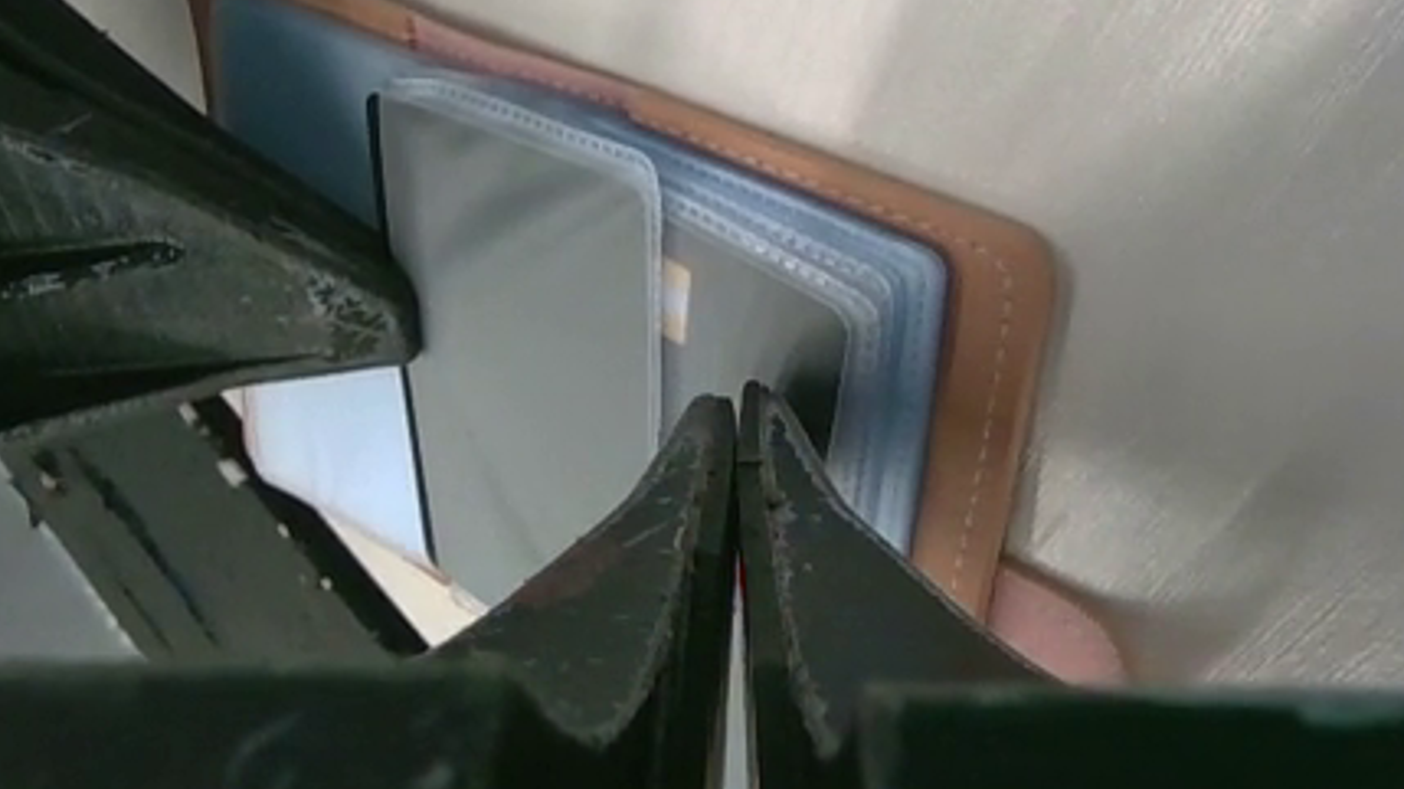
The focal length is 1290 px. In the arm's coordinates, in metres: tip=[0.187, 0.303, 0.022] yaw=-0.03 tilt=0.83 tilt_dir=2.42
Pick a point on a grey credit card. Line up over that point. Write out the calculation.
Grey credit card: pixel (522, 220)
Spot straight below the gripper: (803, 383)
Error right in the picture ≈ -0.041 m
Error up in the picture ≈ 0.013 m
Picture right, in the arm's axes = (cos(yaw), sin(yaw)) = (cos(-0.03), sin(-0.03)) = (1.000, -0.030)
Picture up, in the arm's axes = (-sin(yaw), cos(yaw)) = (0.030, 1.000)
Move = error right × picture right + error up × picture up = -0.041 × (1.000, -0.030) + 0.013 × (0.030, 1.000) = (-0.041, 0.014) m
Goal = tip + move = (0.187, 0.303) + (-0.041, 0.014) = (0.146, 0.317) m
Distance to move = √((-0.041)² + 0.014²) = 0.043 m
Lined up before the move (within 0.02 m)? 0.043 ≥ 0.02, so no
